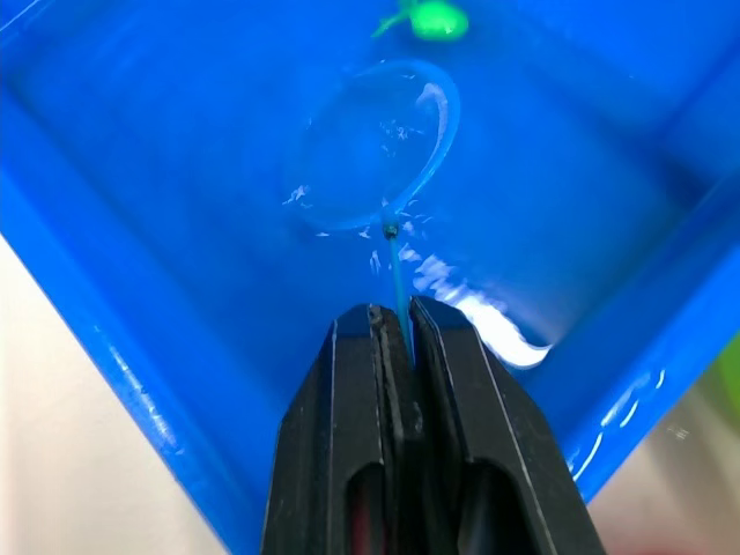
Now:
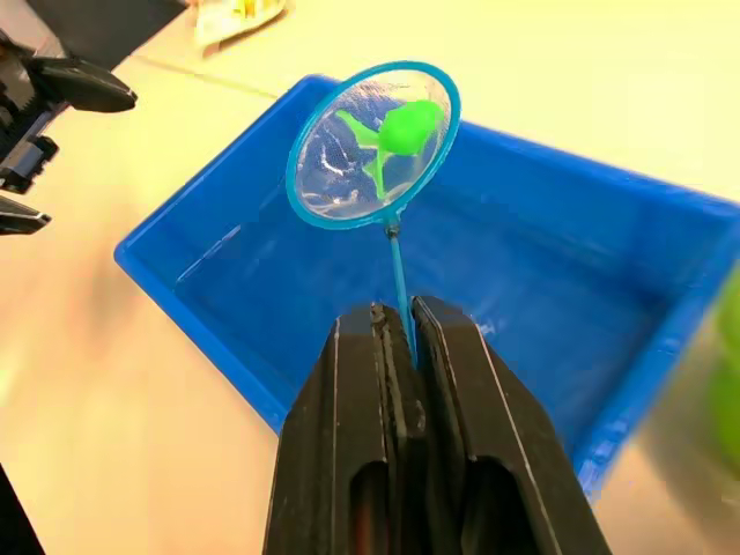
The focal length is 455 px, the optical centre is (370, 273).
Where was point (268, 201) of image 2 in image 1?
out of view
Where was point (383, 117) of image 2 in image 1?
out of view
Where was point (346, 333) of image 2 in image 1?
on the gripper
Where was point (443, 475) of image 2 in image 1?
on the gripper
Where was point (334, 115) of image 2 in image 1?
out of view
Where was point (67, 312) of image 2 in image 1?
out of view
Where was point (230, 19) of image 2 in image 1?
out of view
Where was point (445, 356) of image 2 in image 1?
on the gripper
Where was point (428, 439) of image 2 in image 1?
on the gripper
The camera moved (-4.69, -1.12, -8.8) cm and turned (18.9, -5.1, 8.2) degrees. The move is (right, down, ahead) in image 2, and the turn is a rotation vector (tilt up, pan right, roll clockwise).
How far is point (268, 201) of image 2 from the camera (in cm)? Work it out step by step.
In image 1: out of view, so can't triangulate
Estimated depth ≈ 36.0 cm
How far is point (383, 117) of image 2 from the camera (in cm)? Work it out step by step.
In image 1: out of view, so can't triangulate
Estimated depth ≈ 17.6 cm
